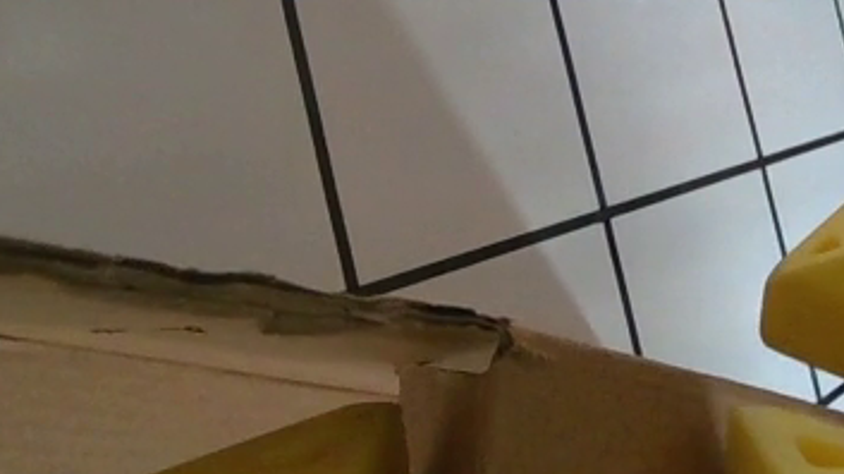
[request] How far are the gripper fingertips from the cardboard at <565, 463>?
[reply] 0.4 inches
